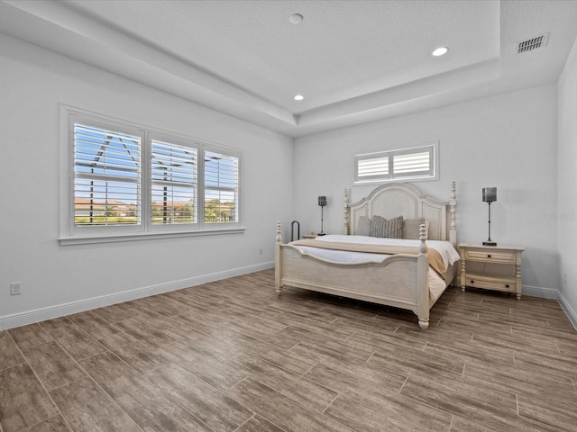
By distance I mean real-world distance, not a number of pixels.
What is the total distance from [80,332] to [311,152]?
4713 mm

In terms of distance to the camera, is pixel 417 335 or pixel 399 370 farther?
pixel 417 335

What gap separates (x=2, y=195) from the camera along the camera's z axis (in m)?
2.72

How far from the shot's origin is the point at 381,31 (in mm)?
2920

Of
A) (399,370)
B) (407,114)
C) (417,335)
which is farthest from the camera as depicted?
(407,114)

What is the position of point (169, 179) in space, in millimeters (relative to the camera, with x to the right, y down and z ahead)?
(-1648, -504, 4039)

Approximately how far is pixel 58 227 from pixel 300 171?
422 cm

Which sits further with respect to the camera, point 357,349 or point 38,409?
point 357,349

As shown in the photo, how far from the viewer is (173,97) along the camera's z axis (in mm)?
4086

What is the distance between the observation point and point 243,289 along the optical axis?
4152 millimetres

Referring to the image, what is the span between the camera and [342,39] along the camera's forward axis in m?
3.05

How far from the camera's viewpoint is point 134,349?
231 centimetres

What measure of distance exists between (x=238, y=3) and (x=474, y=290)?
4.43 meters

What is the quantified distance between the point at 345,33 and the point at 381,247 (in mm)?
2318

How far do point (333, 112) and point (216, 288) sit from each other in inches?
134

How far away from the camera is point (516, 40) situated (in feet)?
9.05

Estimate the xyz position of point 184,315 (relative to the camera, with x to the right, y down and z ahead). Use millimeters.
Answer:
(-1105, 1057, 3105)

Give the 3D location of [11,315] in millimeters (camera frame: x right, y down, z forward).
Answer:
(-2597, 933, 2742)

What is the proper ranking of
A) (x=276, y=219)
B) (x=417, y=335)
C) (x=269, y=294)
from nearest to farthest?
(x=417, y=335)
(x=269, y=294)
(x=276, y=219)

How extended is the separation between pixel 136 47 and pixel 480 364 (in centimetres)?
427

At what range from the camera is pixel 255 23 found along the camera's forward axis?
2.81 metres

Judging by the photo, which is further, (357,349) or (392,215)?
(392,215)

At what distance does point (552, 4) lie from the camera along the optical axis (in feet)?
7.39
